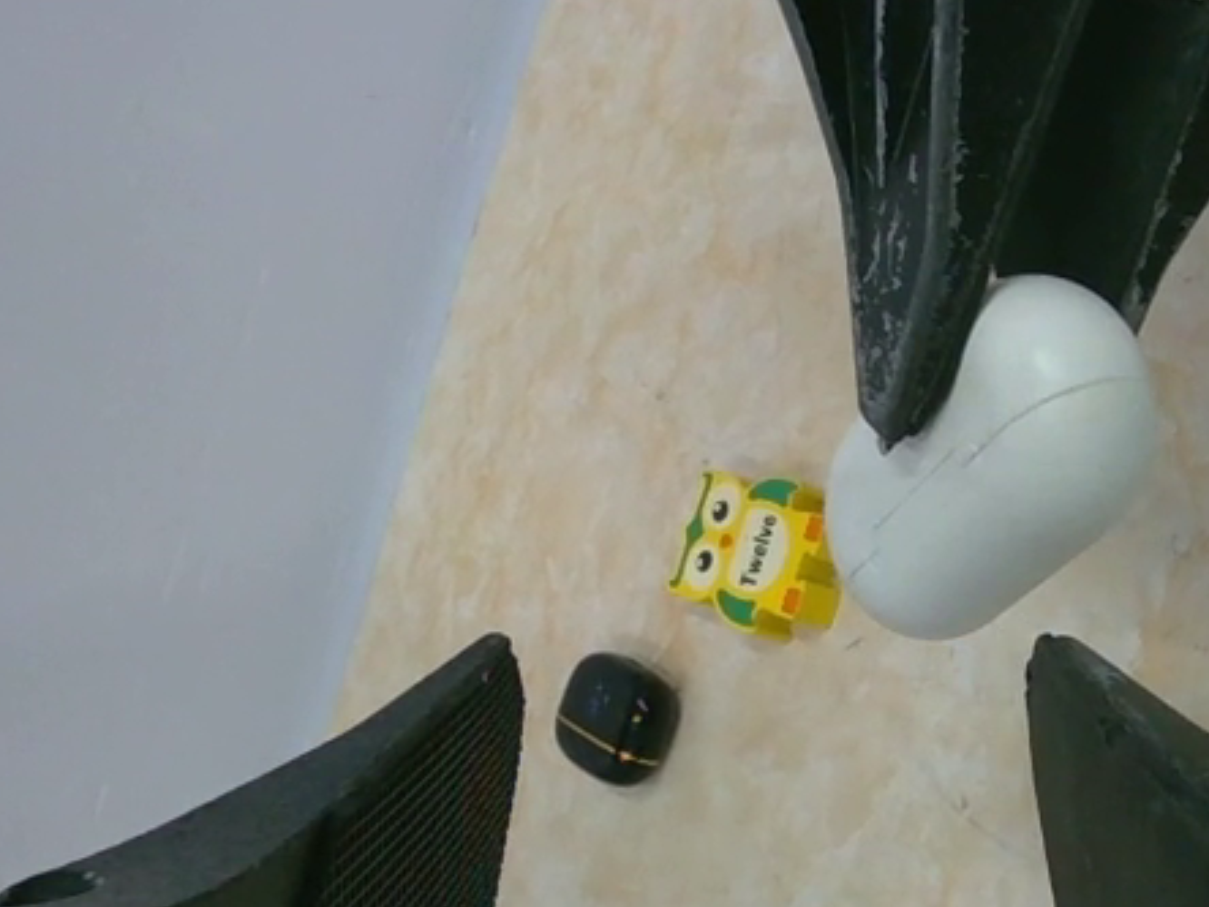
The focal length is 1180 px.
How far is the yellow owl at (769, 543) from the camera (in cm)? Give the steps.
Real size ≈ 5.3 cm
Edge pixels: (743, 630), (788, 481)
Apparent size = sqrt((788 - 743)^2 + (630 - 481)^2) = 156 px
Distance = focal length * real size / apparent size = 1180 * 5.3 / 156 = 40.1 cm
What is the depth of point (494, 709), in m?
0.132
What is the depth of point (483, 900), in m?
0.130
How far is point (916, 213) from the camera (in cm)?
15.3
